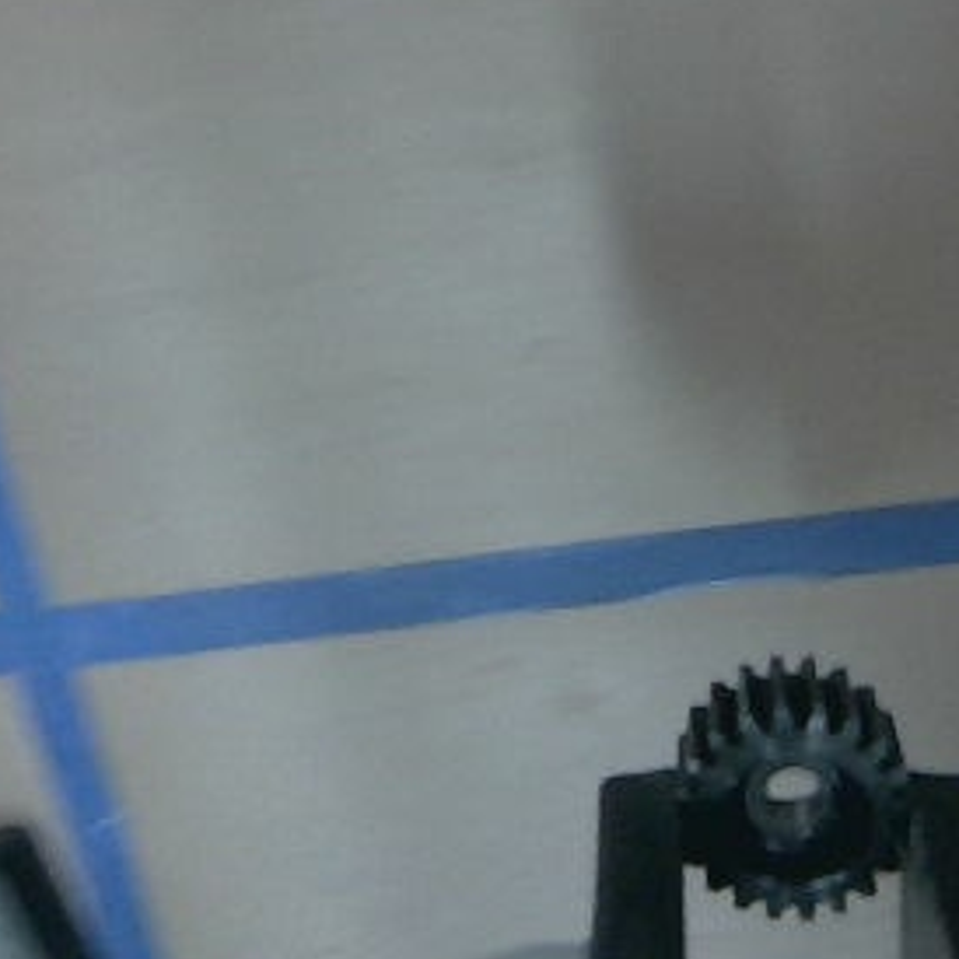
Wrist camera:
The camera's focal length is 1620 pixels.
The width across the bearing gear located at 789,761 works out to 22 millimetres.
